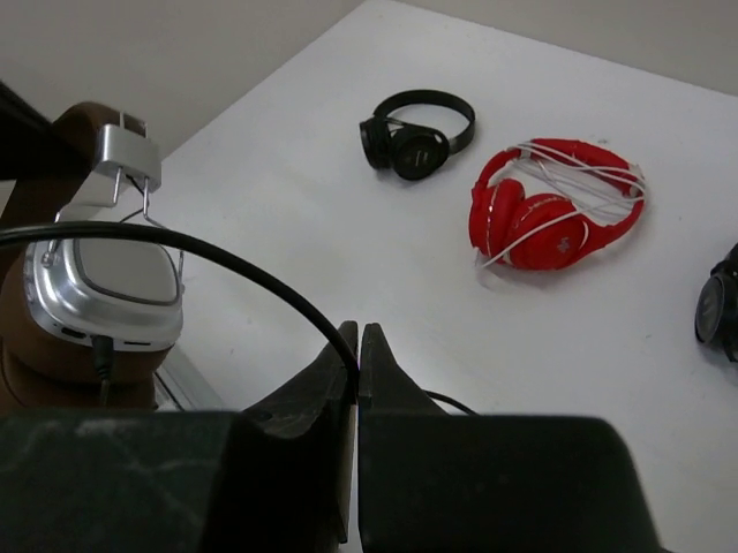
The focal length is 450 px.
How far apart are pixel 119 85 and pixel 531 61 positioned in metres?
0.618

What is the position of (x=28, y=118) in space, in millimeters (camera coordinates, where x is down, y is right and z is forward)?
(-97, -219, 279)

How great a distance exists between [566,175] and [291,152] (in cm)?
40.2

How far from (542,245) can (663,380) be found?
0.542 feet

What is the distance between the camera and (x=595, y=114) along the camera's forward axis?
59.8cm

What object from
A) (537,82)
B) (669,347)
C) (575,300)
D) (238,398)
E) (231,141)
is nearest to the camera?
(669,347)

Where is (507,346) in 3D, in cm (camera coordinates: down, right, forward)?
(7.5, 13.2, 46.4)

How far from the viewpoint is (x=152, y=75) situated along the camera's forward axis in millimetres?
689

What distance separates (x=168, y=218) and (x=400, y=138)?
0.379 metres

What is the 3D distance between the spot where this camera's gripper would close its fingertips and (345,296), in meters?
0.394

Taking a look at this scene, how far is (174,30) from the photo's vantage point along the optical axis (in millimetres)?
678

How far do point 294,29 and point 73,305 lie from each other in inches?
29.58

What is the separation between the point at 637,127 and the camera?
0.572 metres

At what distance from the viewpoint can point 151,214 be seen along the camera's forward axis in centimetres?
70.3

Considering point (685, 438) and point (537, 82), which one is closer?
point (685, 438)

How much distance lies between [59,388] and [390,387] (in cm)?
24.9

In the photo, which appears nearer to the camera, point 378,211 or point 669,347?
point 669,347

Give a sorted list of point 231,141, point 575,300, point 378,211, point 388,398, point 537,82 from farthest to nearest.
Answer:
point 231,141, point 537,82, point 378,211, point 575,300, point 388,398

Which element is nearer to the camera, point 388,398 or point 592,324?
point 388,398

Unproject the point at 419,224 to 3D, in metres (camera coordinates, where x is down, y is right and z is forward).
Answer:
(-0.062, 0.050, 0.572)

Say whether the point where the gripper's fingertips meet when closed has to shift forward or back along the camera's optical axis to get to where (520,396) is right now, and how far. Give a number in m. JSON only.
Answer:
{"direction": "forward", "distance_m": 0.287}

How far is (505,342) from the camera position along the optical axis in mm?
467

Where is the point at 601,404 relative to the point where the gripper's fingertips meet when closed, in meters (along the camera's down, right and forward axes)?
(0.103, 0.211, 0.266)

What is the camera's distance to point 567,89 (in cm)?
63.5

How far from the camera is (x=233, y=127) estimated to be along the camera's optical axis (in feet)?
2.536

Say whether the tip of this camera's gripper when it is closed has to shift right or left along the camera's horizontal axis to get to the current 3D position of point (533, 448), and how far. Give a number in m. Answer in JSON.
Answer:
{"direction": "right", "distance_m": 0.017}

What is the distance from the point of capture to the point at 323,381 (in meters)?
0.092
